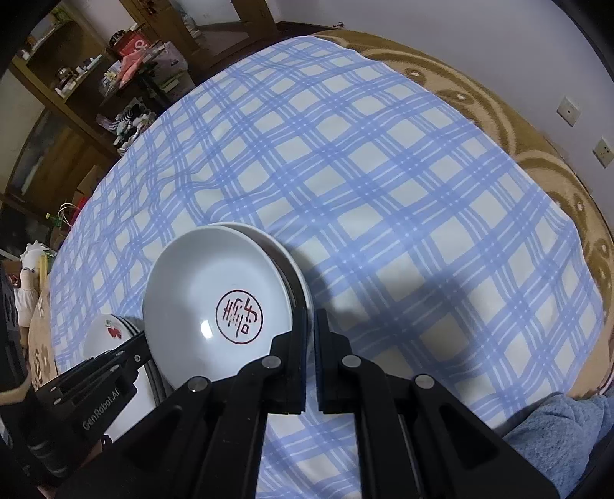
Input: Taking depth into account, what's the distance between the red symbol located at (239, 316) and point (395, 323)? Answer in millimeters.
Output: 110 mm
